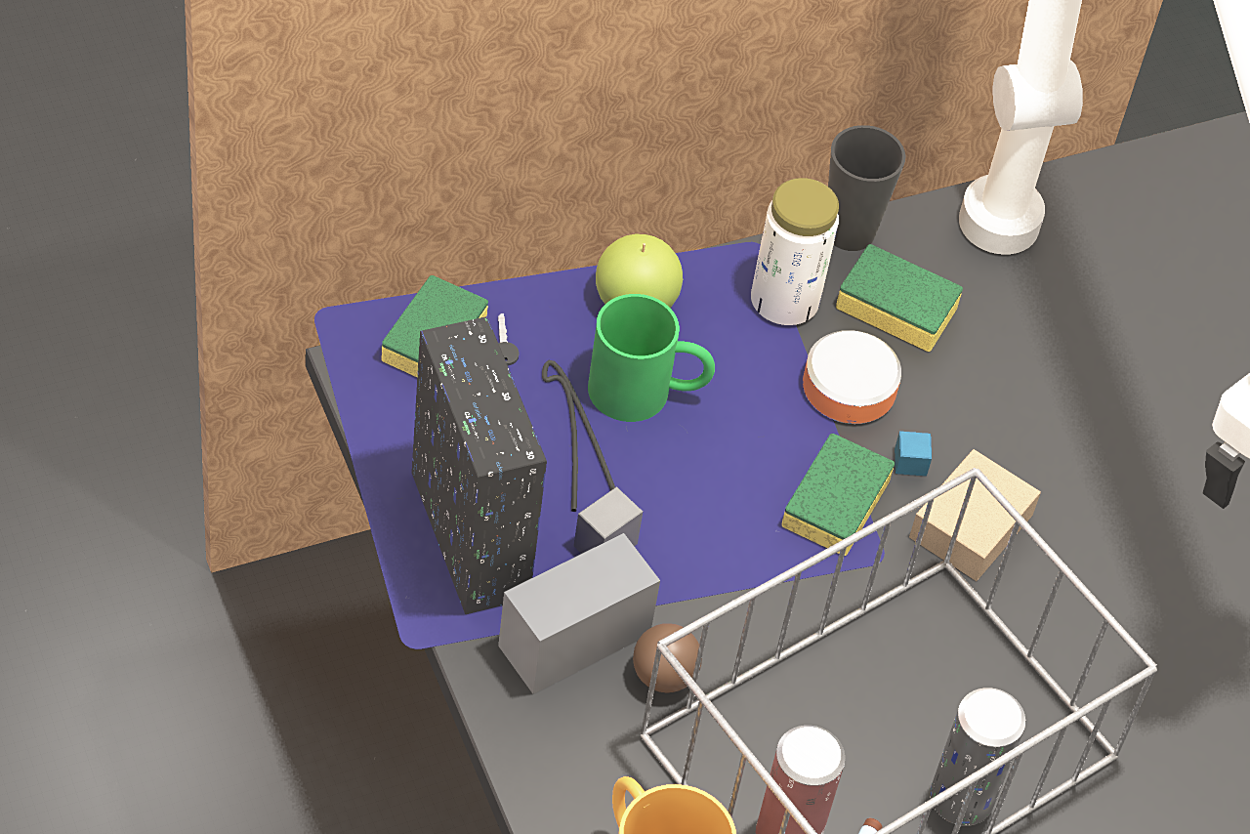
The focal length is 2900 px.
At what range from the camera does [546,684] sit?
2386mm

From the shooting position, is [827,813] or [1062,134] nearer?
[827,813]

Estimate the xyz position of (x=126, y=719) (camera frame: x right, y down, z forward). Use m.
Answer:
(-0.555, 0.336, 3.231)

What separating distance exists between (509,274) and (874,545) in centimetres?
75.5

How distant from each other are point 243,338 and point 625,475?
0.660 m

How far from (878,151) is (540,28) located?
38.0cm

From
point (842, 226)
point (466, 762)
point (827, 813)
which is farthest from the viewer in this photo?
point (466, 762)

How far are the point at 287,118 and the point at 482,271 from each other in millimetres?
379

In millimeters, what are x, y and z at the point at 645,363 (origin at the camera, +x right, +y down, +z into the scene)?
(18, -46, 2498)

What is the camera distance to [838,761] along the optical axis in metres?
2.219

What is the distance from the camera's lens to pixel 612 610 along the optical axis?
2.357 meters

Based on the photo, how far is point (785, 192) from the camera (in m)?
2.555

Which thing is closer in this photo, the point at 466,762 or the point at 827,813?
the point at 827,813

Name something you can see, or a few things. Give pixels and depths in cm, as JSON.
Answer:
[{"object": "box", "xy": [979, 519], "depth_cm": 249.0}]

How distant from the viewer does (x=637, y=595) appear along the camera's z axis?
2.362 metres

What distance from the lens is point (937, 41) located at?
3097mm

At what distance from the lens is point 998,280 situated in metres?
2.703

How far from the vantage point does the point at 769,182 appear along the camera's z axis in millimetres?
3179
